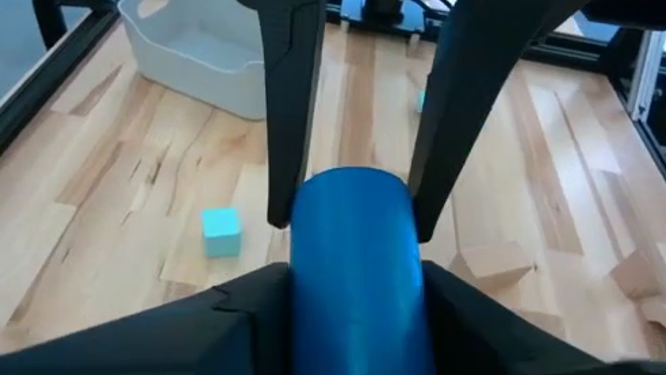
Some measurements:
From the camera's point of view, is the spot at (542, 306) more than 78 cm away? Answer: no
Guess how far the spot at (577, 99) is from the lens. Tell me briefly. Answer: Depth: 65 cm.
How far from the camera would you say the spot at (367, 173) is? Tell me briefly. Answer: Around 10 cm.
Tell me the distance between the camera and the spot at (347, 49). Answer in a sentence. Answer: That's 64 cm.
Of the spot at (368, 215) and the spot at (460, 218), which lies nearer to the camera? Answer in a sentence. Answer: The spot at (368, 215) is closer.
What's the range from the camera to the spot at (26, 22)? Tell me briefly. Answer: 200 cm from the camera.
How much is the distance from the spot at (367, 173) to the spot at (347, 49)? Tell me briefly. Answer: Straight line: 57 cm.
